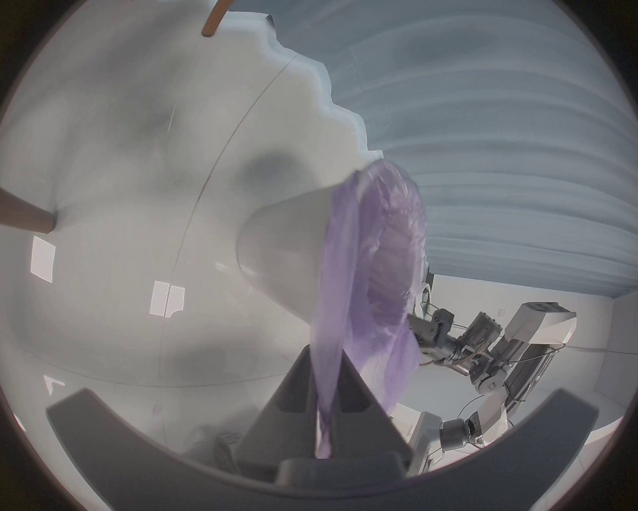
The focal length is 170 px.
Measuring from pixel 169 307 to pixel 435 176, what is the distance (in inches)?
32.94

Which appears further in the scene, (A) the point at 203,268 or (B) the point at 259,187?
(B) the point at 259,187

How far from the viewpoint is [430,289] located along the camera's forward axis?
5.971 ft

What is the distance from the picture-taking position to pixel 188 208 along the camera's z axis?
0.719 ft

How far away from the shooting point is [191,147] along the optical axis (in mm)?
200

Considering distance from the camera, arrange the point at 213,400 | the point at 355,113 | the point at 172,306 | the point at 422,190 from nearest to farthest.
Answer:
1. the point at 172,306
2. the point at 213,400
3. the point at 355,113
4. the point at 422,190

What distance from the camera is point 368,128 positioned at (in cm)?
46.9

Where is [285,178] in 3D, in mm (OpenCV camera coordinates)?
(-72, -165, 343)

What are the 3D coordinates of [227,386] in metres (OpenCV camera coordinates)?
(-0.197, 0.279, 0.285)

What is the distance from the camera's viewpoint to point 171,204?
0.198m

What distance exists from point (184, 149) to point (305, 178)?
0.260 meters

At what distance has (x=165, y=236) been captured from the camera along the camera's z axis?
0.199 metres

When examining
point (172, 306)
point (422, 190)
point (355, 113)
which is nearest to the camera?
point (172, 306)

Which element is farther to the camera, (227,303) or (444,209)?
(444,209)

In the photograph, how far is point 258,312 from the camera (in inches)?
13.24

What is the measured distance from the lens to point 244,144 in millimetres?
264

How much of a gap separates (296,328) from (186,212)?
0.359 metres

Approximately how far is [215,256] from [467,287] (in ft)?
7.337

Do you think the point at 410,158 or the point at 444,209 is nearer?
the point at 410,158

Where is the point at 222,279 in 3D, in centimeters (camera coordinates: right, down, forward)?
(-16.9, 4.1, 27.6)

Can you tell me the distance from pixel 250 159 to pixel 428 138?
484 millimetres

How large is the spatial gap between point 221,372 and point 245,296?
0.172 metres

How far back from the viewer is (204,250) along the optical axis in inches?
9.73
